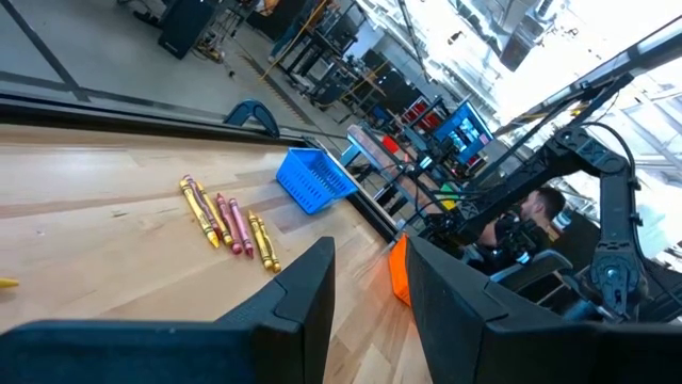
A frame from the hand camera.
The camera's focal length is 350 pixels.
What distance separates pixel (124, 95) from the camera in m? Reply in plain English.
Pixel (124, 95) has a depth from the camera of 2.03 meters.

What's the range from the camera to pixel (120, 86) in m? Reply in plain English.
In this image, the depth of pixel (120, 86) is roughly 2.07 meters.

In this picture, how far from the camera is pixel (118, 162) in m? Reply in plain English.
The camera sees pixel (118, 162) at a depth of 0.34 meters.

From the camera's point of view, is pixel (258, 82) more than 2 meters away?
Yes

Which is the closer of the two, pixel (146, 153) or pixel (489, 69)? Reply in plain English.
Of pixel (489, 69) and pixel (146, 153), the one nearer the lens is pixel (146, 153).

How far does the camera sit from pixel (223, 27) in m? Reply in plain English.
Looking through the camera, pixel (223, 27) is about 4.19 meters away.

